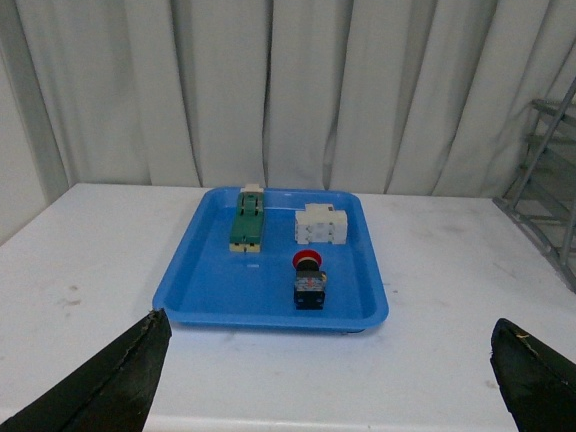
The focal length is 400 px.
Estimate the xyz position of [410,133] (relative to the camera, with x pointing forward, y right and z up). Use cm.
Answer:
(67.9, 20.7, 13.9)

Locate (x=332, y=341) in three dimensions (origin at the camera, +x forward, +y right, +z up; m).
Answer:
(0.438, 0.049, -0.139)

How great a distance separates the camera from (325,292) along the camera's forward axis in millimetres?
470

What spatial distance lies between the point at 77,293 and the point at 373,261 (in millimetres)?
379

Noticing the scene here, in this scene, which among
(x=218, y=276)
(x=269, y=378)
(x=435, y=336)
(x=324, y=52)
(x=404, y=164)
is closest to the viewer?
(x=269, y=378)

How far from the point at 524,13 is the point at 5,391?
0.779 m

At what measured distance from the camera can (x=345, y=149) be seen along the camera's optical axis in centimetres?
69.7

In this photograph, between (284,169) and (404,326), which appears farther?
(284,169)

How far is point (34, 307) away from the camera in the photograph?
1.549ft

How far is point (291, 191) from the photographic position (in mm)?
692

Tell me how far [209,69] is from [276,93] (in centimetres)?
10.9

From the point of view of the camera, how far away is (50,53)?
2.048 ft

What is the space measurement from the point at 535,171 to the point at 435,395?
44.4 centimetres

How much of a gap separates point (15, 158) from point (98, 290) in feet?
0.910

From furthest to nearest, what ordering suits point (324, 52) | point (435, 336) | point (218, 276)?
point (324, 52)
point (218, 276)
point (435, 336)

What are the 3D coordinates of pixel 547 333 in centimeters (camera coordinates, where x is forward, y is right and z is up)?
(45.8, 30.3, -13.7)

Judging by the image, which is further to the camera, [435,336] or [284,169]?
[284,169]

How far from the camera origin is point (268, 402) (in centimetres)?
36.9

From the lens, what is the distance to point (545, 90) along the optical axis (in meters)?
0.631

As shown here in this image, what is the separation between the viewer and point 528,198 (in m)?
0.676

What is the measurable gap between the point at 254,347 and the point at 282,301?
3.15 inches

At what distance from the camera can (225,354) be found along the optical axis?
417 millimetres

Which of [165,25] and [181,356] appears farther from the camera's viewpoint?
[165,25]
